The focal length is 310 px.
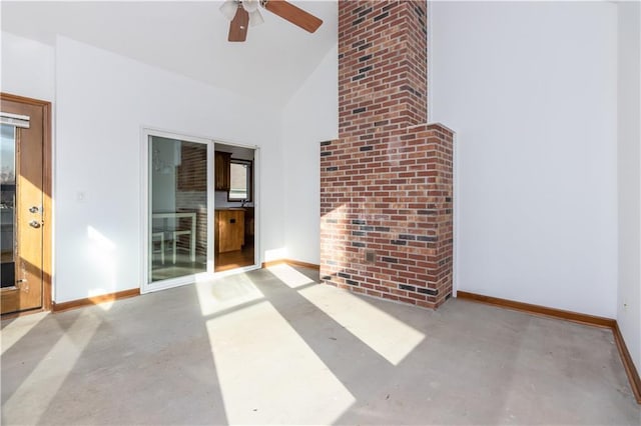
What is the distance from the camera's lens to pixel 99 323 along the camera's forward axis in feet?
9.15

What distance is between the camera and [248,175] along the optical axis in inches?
308

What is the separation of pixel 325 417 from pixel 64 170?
10.9ft

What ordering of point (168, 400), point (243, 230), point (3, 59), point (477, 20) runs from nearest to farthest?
point (168, 400)
point (3, 59)
point (477, 20)
point (243, 230)

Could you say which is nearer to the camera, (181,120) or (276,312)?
(276,312)

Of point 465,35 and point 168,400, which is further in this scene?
point 465,35

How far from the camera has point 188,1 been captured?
3213mm

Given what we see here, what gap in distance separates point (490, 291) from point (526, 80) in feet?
7.26

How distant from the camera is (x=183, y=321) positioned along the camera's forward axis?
2.85 m

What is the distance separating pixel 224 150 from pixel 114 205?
3529 millimetres

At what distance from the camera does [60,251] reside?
3.06 m

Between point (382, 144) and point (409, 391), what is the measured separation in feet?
8.20

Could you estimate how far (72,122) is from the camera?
3.12 m

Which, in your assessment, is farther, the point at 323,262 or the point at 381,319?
the point at 323,262

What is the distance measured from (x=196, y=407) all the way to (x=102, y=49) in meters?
3.63

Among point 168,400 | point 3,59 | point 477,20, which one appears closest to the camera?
point 168,400

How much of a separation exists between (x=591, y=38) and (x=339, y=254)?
3.25 metres

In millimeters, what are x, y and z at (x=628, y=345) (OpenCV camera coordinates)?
(2149, 926, 2162)

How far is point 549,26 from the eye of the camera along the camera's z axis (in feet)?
9.81

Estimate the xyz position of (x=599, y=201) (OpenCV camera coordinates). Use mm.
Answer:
(2497, -103, 2773)

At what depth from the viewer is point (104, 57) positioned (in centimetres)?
332

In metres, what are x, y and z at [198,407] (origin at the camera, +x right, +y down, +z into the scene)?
(-0.66, 1.06, 1.68)

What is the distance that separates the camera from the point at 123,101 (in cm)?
347
